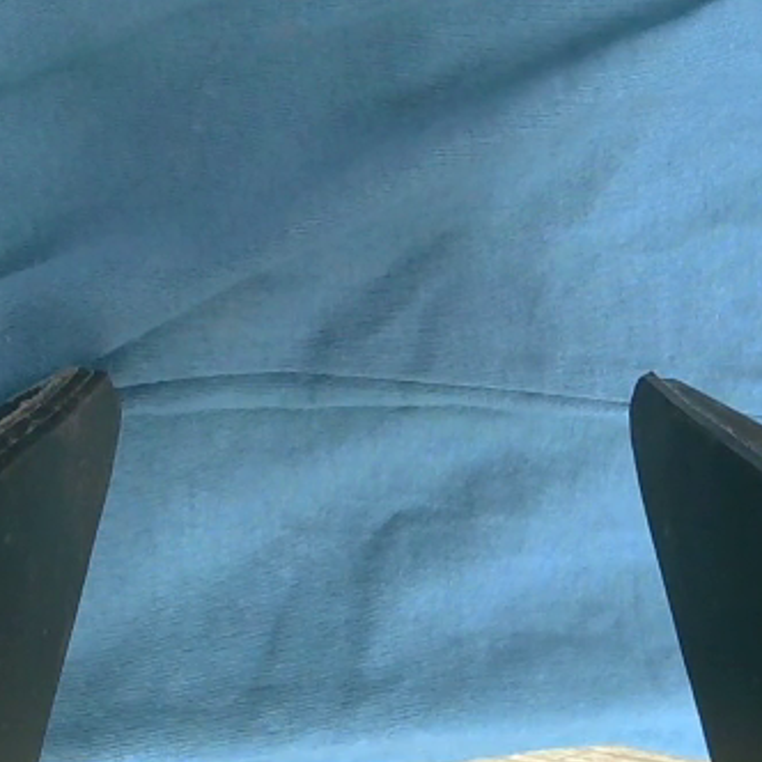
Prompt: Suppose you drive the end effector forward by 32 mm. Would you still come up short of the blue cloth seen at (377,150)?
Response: yes

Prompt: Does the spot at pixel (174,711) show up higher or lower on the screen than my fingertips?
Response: lower

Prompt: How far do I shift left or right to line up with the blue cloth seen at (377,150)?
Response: right by 1 mm

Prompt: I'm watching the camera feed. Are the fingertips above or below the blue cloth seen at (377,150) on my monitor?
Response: below

